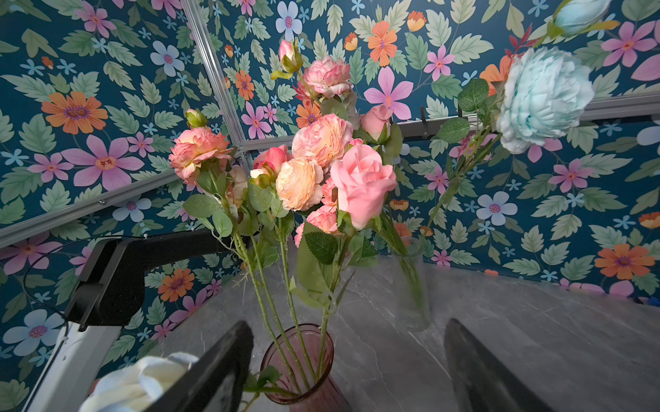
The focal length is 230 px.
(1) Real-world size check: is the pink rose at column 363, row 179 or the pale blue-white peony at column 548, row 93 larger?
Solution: The pale blue-white peony
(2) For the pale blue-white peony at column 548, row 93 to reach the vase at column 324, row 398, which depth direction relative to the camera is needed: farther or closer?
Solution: Farther
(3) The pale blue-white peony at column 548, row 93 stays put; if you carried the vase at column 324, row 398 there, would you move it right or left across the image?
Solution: Right
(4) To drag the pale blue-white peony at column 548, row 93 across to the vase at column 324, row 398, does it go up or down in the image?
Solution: Down
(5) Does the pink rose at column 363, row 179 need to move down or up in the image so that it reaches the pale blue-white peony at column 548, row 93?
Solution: Up
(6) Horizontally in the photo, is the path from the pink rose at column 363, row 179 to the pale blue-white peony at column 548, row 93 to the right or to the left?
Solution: Right
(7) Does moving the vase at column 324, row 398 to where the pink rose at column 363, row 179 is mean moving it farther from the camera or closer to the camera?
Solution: Closer
